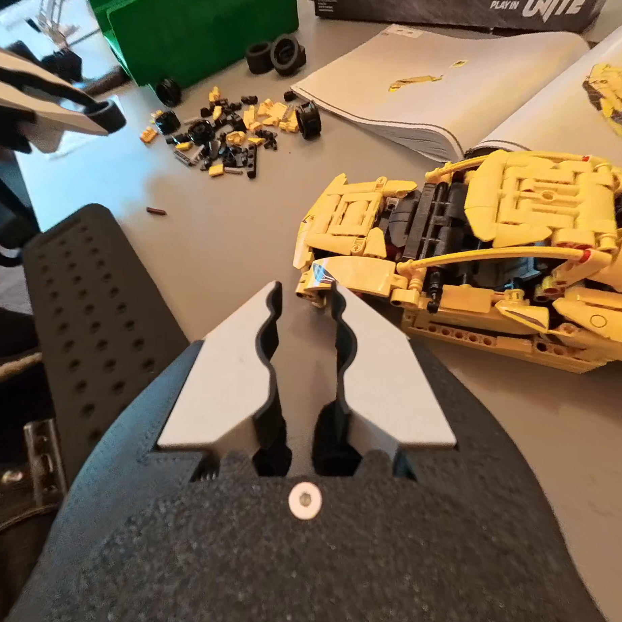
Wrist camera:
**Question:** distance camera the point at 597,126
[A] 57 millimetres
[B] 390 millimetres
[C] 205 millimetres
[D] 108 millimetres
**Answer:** [C] 205 millimetres

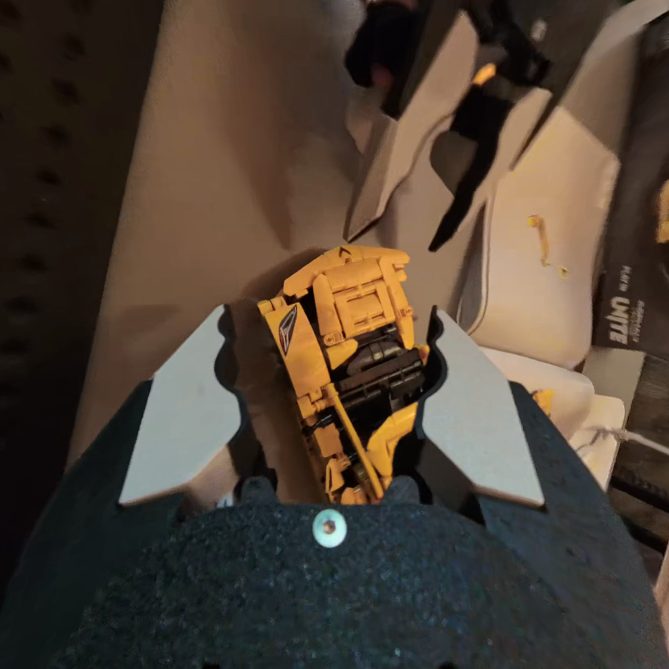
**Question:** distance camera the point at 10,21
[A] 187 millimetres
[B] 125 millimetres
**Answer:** [B] 125 millimetres

